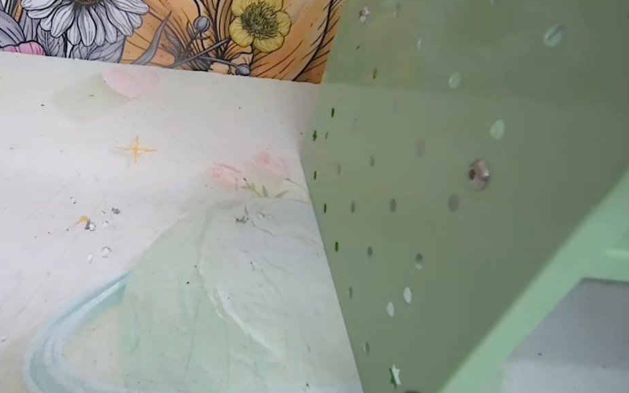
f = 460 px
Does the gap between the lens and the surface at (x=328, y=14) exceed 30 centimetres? yep
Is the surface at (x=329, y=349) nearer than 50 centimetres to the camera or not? yep
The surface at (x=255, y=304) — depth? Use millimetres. 241
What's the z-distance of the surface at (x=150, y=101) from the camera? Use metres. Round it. 0.34
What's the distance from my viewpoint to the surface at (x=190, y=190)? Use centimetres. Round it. 29
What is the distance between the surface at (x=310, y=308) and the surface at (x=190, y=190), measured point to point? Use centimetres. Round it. 10
